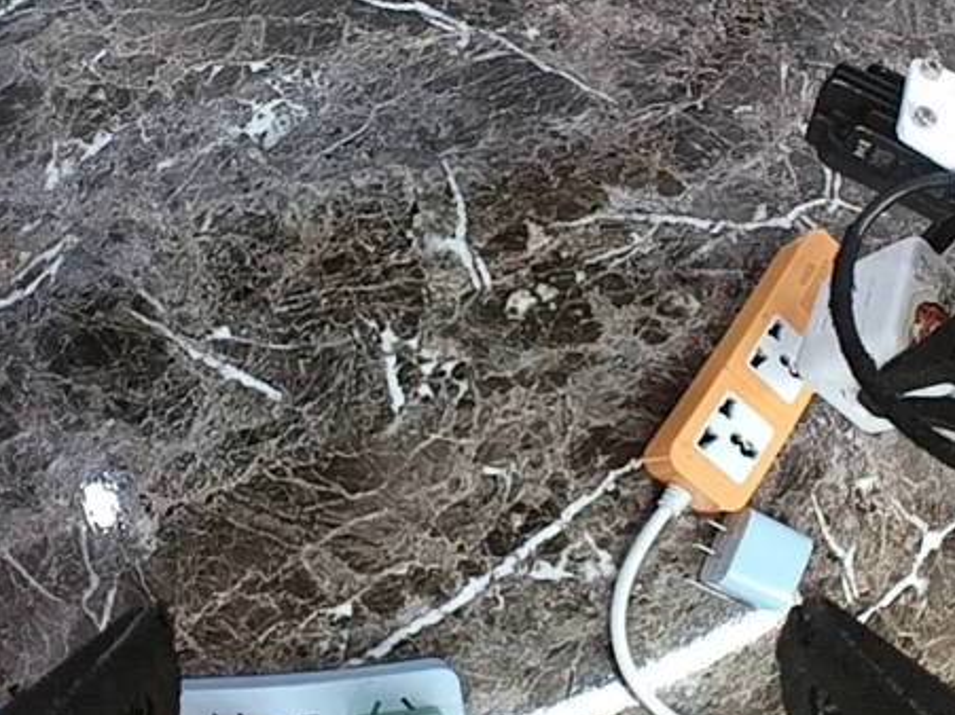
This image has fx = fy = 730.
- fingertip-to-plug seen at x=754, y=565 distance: 268 millimeters
